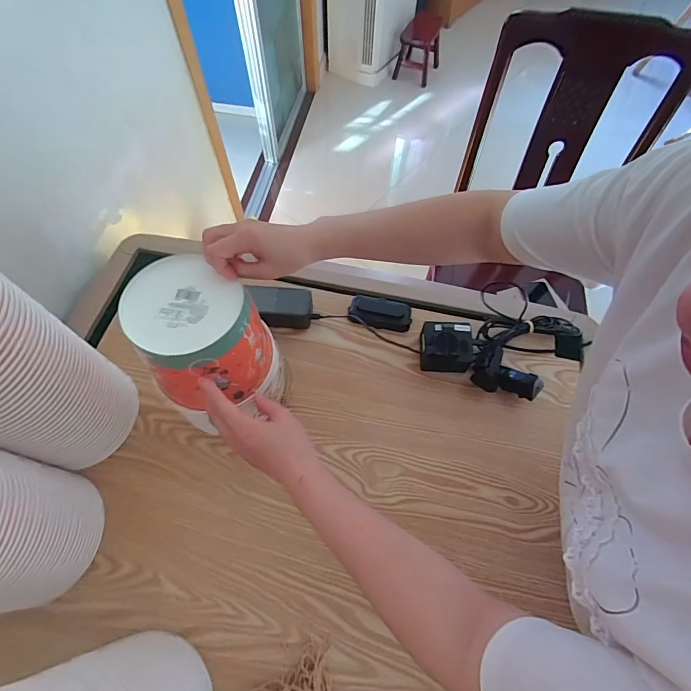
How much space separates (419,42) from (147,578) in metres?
2.680

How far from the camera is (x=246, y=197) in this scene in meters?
1.877

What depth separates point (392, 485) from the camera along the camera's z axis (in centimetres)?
57.5

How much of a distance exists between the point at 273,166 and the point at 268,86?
0.346 meters

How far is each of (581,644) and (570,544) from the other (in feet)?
0.230

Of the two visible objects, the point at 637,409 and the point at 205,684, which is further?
the point at 205,684

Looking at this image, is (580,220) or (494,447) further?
(494,447)

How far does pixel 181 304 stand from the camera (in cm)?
43.3

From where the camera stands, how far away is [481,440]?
609 mm

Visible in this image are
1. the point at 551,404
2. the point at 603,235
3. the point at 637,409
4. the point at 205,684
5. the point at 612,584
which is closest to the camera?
the point at 612,584

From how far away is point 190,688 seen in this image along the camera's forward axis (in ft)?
1.413

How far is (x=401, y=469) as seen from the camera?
0.587 meters

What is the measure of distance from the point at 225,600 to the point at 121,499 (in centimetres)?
19.6

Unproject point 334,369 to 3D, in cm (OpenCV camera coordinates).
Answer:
(-1.9, 4.0, 65.4)

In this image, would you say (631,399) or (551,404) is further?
(551,404)

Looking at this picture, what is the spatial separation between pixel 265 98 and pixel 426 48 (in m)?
1.117

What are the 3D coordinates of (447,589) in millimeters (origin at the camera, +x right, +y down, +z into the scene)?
(85, 203, 331)

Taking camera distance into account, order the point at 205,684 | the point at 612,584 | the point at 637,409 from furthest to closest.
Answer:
the point at 205,684 → the point at 637,409 → the point at 612,584

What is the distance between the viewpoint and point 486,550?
54.2 centimetres

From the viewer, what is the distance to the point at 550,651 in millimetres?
259

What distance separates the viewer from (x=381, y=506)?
561 mm

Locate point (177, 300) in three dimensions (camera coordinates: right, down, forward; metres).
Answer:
(-0.185, -0.050, 0.436)

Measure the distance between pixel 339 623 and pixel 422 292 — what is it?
0.526 metres
